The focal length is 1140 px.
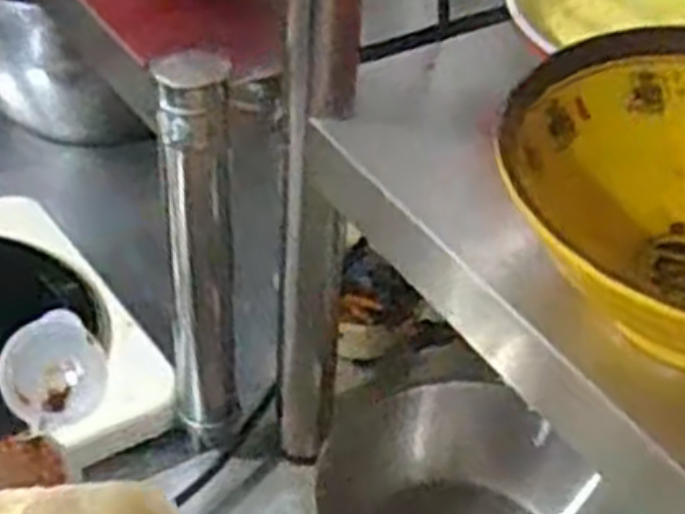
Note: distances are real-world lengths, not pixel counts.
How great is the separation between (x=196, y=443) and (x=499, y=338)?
0.746 feet

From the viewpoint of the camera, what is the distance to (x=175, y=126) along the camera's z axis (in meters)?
0.559

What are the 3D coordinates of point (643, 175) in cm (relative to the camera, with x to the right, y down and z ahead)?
(13.0, -3.5, 49.9)

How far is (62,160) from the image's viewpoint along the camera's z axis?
0.985m

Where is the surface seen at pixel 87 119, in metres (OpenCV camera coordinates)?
(-0.210, -0.111, 0.955)

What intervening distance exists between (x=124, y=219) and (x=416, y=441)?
0.318 meters

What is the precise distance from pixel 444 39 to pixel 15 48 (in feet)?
1.362

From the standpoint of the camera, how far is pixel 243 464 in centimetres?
70.9

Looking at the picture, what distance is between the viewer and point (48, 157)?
38.81 inches

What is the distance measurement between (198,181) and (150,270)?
30.4cm

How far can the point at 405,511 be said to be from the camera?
69.8cm

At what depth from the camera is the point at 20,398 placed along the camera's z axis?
0.555 meters

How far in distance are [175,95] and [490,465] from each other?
0.295m

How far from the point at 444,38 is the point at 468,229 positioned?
0.343 feet

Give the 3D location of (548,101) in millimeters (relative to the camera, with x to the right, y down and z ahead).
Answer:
(83, -62, 467)

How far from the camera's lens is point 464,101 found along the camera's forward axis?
632 millimetres

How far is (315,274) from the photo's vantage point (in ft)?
2.168

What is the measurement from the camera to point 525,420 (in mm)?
674
